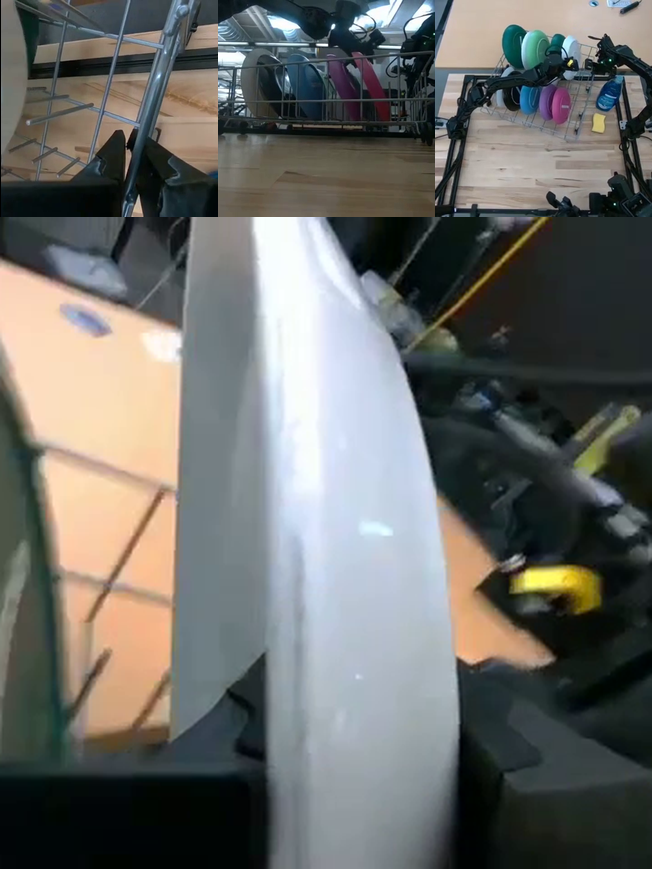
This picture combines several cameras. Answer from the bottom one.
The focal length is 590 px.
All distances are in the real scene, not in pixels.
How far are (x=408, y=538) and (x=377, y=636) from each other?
1.4 centimetres

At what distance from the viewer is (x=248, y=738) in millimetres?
63

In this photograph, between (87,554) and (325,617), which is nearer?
(325,617)

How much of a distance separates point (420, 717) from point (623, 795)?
2.9 cm

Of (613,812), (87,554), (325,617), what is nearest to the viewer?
(613,812)

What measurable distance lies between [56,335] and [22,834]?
0.735 metres

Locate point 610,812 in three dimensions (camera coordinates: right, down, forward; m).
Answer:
(0.020, 0.019, 0.042)

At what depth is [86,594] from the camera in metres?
0.386

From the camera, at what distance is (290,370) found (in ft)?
0.233

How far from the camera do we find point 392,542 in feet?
0.239

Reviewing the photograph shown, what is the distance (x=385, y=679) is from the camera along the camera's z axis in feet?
0.216

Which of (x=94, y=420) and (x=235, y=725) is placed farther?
(x=94, y=420)

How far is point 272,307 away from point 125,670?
1.075ft

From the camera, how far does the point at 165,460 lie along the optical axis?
0.587m

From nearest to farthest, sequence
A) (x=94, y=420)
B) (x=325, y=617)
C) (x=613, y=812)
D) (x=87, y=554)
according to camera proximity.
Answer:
(x=613, y=812)
(x=325, y=617)
(x=87, y=554)
(x=94, y=420)

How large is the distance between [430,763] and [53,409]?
0.567 metres

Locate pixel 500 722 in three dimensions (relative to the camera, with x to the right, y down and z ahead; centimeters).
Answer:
(2.0, 2.1, 6.9)

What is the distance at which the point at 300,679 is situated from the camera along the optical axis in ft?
0.199

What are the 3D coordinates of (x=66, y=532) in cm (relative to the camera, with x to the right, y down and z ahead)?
(-19.5, -0.7, 42.4)

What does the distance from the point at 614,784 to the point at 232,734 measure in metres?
0.038

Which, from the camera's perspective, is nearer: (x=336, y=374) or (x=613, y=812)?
(x=613, y=812)

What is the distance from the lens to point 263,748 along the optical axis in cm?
6.1

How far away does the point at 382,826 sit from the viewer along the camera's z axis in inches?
2.41
